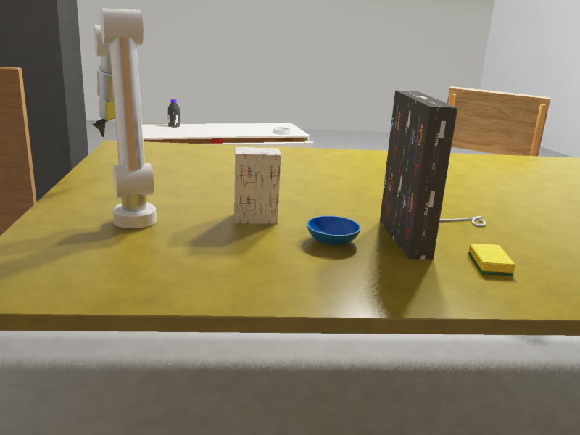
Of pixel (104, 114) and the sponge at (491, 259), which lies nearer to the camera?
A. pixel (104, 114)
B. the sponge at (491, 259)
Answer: B
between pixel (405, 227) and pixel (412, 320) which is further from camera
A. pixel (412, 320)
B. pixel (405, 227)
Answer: B
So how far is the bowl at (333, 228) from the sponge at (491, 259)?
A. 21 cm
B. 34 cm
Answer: B
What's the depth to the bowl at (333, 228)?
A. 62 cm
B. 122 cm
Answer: B
